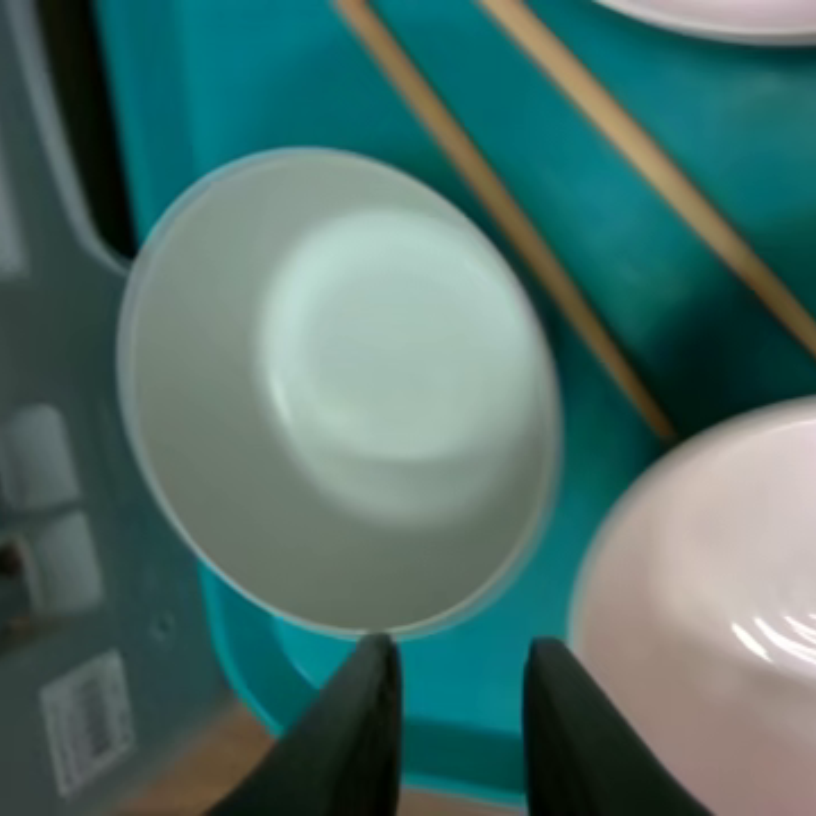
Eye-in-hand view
**Question:** What lateral offset separates the teal tray at (810, 134) from the gripper's fingertips? Tell me briefly.
**Answer:** 8.1 cm right or so.

**Question:** Please check if the fingers are aligned to the bowl at (336, 375) within 2 cm. True or false?
**Answer:** False.

**Question:** What vertical offset, in the gripper frame, lies between the small white sticker at (85, 699) and the gripper's approach axis? Tell me briefly.
**Answer:** About 9.2 cm down.

